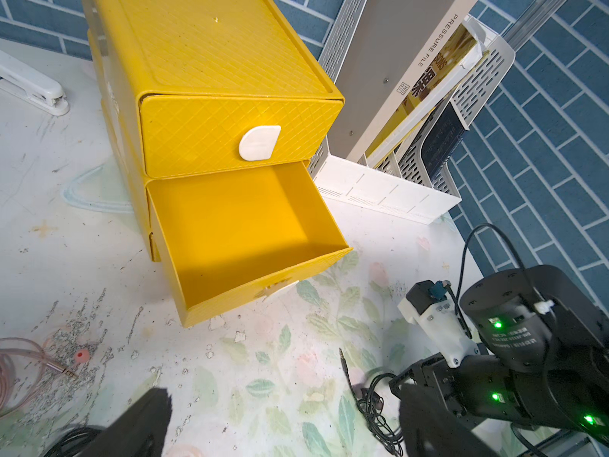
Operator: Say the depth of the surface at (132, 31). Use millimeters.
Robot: 174 mm
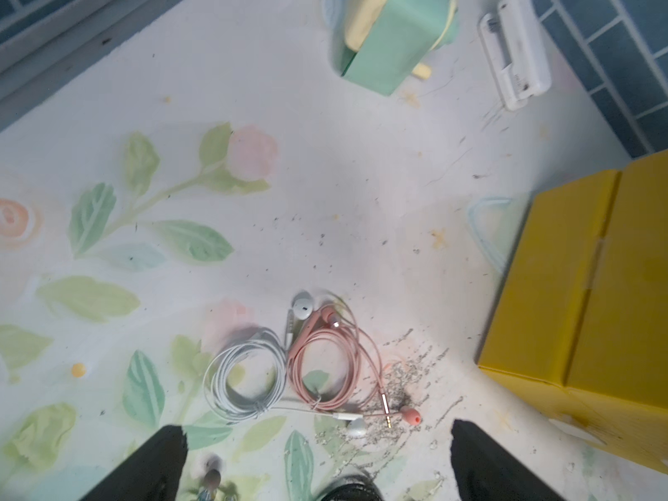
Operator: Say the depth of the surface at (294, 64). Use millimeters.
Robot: 259 mm
